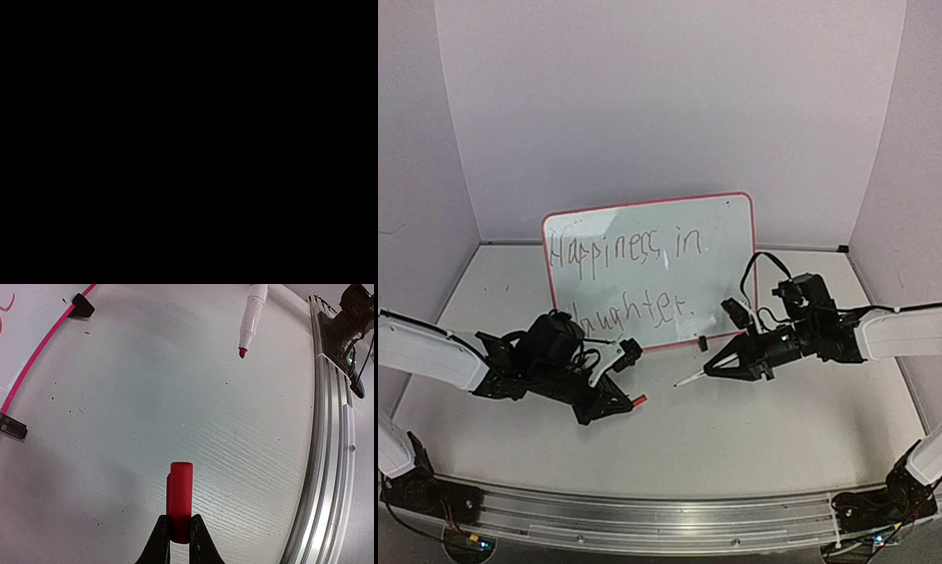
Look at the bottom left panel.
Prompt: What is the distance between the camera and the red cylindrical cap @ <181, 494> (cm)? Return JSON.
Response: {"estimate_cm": 8.9}

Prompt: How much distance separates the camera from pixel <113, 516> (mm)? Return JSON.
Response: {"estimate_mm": 141}

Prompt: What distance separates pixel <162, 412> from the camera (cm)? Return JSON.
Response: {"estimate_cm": 18.6}

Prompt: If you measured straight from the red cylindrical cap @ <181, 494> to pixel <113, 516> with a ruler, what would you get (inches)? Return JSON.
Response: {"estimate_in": 3.4}

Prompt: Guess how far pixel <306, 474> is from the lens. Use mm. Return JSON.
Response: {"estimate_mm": 203}

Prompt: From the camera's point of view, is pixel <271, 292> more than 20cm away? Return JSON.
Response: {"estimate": true}

